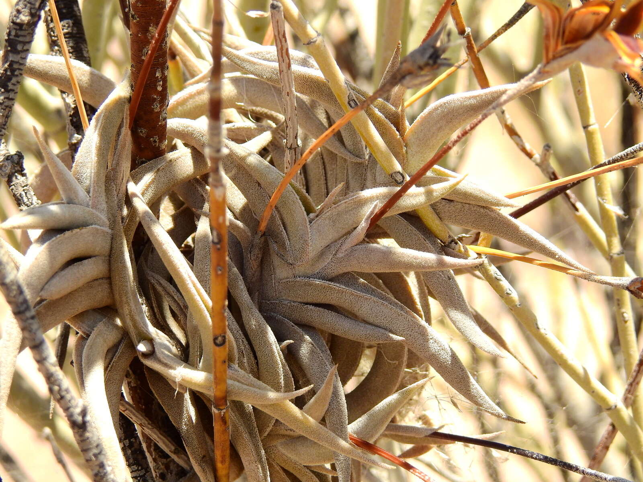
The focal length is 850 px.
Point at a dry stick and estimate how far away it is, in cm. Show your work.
Pixel: (399, 76)
Opposite edges: (256, 230), (436, 41)
Size in pixels = √((436 - 256)² + (230 - 41)²) = 261 px
Real size ≈ 5.5 cm
Distance from the camera = focal length · real size / size in pixels = 850 · 5.5 / 261 = 17.9 cm
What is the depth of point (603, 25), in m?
0.179
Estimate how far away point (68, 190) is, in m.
0.237
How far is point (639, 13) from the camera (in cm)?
18.6
